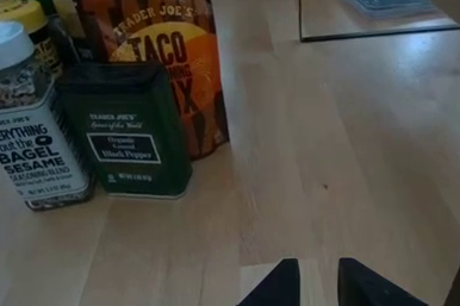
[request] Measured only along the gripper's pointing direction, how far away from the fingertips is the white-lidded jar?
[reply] 11.7 centimetres
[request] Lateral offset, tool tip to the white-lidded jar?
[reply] left by 15.9 centimetres
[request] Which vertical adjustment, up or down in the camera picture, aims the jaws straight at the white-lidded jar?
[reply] up
